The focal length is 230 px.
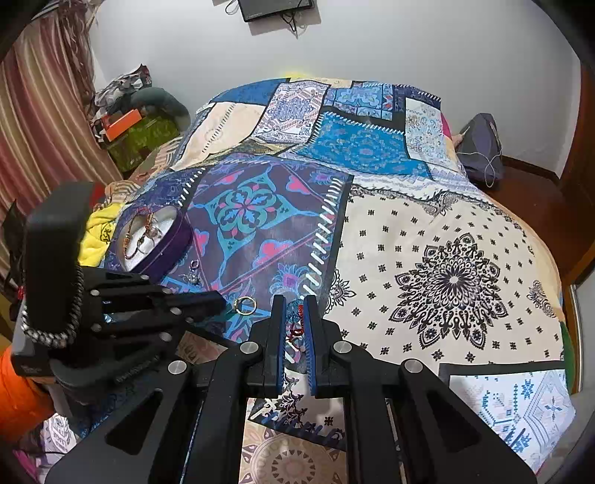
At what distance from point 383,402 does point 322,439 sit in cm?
9.1

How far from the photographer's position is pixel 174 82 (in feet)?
4.00

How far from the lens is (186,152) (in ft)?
1.71

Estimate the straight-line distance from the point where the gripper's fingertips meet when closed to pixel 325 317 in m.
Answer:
0.06

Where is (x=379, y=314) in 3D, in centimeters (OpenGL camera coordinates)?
(6.9, -5.2, -16.1)

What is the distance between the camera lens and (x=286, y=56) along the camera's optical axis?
3.285 feet

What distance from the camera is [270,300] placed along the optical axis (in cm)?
19.7

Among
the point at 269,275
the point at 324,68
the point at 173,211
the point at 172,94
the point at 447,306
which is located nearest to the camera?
the point at 447,306

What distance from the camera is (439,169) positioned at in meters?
0.36

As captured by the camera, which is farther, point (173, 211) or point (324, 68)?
point (324, 68)

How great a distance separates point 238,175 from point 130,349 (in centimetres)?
23.7

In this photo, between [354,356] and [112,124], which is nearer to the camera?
[354,356]

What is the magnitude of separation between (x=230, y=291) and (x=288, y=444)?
0.14 meters

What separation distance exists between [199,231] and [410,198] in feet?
0.81

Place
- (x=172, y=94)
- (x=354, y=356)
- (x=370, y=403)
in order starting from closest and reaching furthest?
(x=370, y=403), (x=354, y=356), (x=172, y=94)

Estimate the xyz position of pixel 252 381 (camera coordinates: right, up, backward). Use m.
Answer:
(-0.012, -0.045, -0.067)

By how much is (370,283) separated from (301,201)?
0.11 meters

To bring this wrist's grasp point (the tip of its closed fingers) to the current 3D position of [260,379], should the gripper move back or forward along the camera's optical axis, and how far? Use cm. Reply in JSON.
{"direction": "back", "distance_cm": 6.2}

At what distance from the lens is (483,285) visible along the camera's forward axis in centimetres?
12.2

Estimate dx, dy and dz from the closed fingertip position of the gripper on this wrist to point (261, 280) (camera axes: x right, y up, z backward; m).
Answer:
(-0.027, 0.006, -0.078)

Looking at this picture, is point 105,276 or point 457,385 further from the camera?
point 105,276

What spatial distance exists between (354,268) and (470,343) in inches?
4.64

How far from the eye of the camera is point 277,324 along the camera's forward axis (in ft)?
0.31

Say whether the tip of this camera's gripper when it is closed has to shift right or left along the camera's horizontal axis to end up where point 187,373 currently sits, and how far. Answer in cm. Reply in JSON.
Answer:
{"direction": "left", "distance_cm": 3.6}

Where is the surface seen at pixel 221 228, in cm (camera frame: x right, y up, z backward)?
(-7.4, 2.0, -24.3)

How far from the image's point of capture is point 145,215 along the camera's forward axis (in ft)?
0.81

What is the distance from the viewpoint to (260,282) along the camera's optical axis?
0.21m
